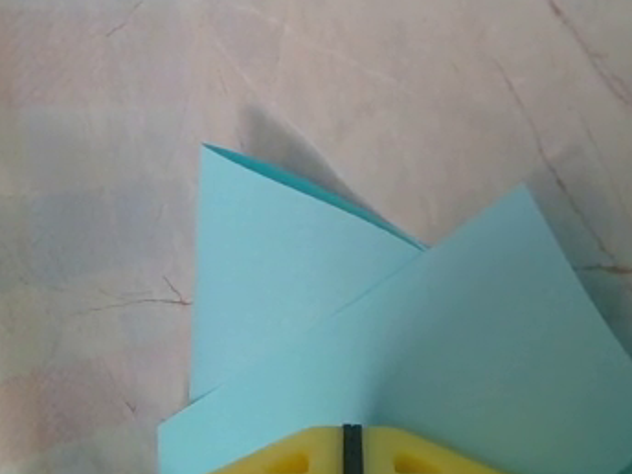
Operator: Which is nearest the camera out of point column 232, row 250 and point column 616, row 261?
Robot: Point column 616, row 261, I think.
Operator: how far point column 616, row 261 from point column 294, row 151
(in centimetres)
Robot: Roughly 4.9 centimetres in a straight line.
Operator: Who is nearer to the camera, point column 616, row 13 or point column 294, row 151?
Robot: Pretty sure it's point column 616, row 13.
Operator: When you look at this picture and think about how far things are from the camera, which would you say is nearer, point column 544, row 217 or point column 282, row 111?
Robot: Point column 544, row 217 is nearer.
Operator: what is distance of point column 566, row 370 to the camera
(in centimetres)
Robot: 7.2 centimetres or so.
